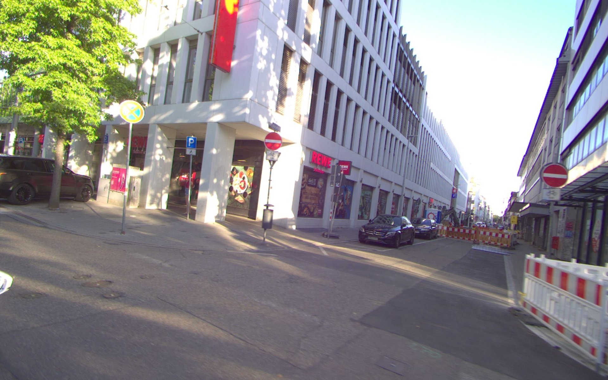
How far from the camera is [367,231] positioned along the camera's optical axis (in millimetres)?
14067

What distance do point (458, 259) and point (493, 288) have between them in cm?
546

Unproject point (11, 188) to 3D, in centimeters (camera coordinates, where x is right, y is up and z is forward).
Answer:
(-1020, 32, 1083)

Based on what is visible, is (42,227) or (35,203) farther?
(35,203)

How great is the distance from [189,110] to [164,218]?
4437 millimetres

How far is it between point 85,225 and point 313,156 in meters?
9.76

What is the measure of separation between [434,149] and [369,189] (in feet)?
71.8

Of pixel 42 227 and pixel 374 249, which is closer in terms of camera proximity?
pixel 42 227

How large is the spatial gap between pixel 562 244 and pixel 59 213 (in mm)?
23825

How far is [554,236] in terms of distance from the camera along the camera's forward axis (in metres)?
21.5

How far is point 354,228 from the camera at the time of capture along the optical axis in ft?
68.8

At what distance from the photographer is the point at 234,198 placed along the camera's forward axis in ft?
54.0

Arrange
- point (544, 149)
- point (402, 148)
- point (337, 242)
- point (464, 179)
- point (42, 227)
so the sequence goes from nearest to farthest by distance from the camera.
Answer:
point (42, 227) < point (337, 242) < point (402, 148) < point (544, 149) < point (464, 179)

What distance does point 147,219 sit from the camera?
37.4 feet

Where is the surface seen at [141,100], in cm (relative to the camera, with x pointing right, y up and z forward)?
(-788, 452, 1498)

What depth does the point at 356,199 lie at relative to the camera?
823 inches

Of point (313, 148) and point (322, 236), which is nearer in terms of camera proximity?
point (322, 236)

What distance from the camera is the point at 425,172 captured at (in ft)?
124

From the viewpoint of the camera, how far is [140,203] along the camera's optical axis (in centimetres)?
1448

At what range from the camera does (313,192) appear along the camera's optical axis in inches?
654

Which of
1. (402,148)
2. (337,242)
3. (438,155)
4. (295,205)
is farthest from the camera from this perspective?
(438,155)

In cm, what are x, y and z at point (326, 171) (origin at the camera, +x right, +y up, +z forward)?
(112, 144, 1701)

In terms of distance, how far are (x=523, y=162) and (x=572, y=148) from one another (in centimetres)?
4720
